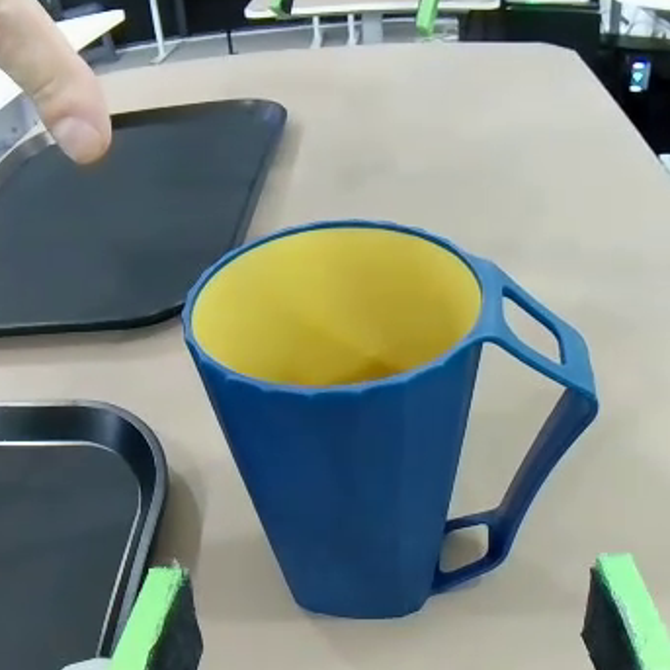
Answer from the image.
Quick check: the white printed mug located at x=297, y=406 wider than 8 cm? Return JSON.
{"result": null}
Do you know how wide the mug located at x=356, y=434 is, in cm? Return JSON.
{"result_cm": 9.9}
